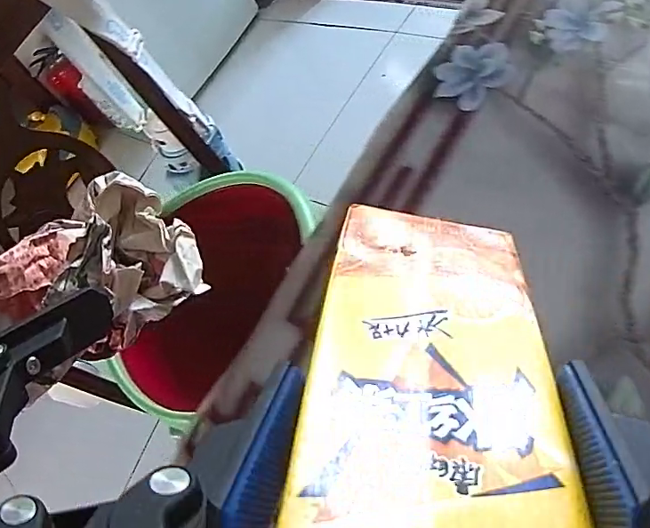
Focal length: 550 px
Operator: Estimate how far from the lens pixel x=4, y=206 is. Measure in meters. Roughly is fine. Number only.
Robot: 0.54
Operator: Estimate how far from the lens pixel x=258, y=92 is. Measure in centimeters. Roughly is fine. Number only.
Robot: 163
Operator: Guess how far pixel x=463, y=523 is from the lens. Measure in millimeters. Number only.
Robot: 83
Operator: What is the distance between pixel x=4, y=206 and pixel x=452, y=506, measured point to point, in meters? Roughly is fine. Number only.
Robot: 0.61
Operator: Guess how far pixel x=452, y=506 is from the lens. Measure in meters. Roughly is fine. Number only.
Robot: 0.09
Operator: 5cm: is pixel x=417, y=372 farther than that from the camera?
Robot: Yes
